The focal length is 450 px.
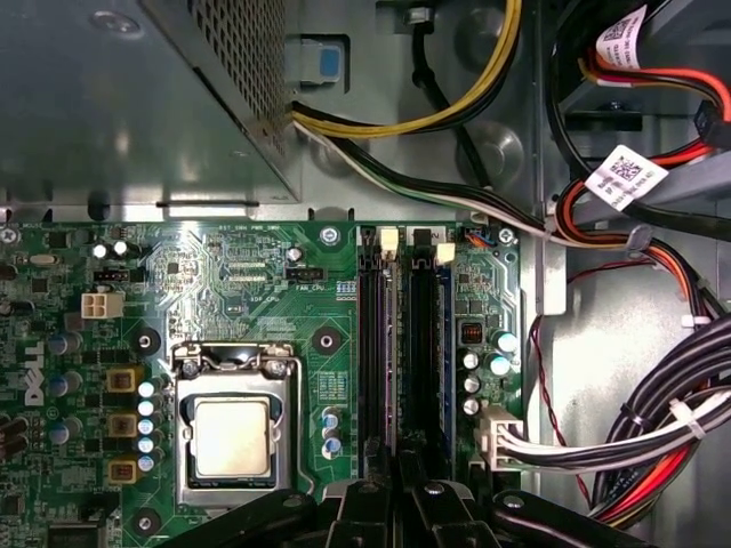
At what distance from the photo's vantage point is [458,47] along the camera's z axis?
0.656 ft

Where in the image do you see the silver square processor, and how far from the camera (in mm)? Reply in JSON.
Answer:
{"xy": [231, 436], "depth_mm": 181}

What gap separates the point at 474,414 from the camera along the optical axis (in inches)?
7.00

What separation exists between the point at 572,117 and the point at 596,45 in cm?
6.0

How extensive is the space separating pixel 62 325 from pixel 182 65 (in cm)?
16.0

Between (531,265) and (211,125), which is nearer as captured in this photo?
(211,125)

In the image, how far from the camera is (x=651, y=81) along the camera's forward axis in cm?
12.5

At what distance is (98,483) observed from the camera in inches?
7.32

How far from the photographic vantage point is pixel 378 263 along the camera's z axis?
0.172m

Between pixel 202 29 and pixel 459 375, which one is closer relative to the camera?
pixel 202 29

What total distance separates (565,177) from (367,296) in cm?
10.1

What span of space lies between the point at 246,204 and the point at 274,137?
5.8cm

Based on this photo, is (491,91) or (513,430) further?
(513,430)

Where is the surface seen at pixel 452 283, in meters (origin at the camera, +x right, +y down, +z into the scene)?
(0.033, 0.001, 0.170)

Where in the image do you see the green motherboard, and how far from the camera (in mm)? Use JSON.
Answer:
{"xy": [230, 275], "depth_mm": 187}

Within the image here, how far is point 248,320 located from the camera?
7.36 inches

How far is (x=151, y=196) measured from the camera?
178 mm

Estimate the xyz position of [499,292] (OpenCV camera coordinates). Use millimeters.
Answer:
(56, 5, 187)

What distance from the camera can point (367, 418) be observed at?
17.2 cm
